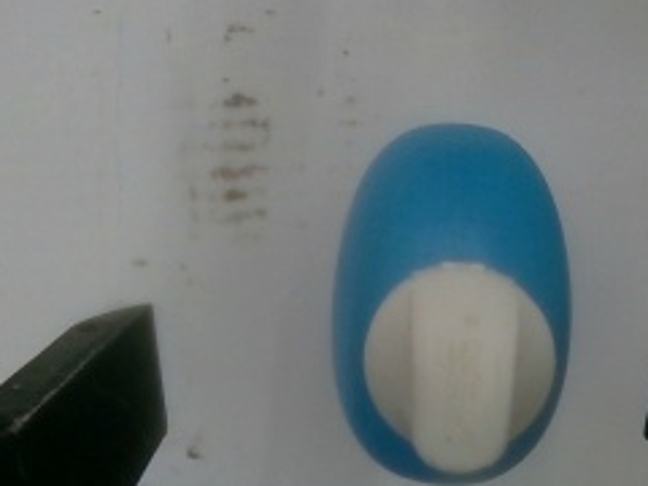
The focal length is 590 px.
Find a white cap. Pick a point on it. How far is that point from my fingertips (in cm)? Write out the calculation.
Where the fingertips would meet: at (395, 354), depth ≈ 11.4 cm
White cap: at (457, 338), depth ≈ 9.4 cm
Ahead = object depth - fingertip depth = 9.4 - 11.4 = -2.0 cm
Right of the fingertips ≈ 0.8 cm
Down from the fingertips ≈ -0.4 cm
Distance = sqrt(ahead^2 + right^2 + down^2) = sqrt((-2.0)^2 + 0.8^2 + (-0.4)^2) = 2.2 cm
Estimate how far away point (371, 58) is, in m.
0.276
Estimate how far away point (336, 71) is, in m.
0.279
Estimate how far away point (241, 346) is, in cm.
29.8
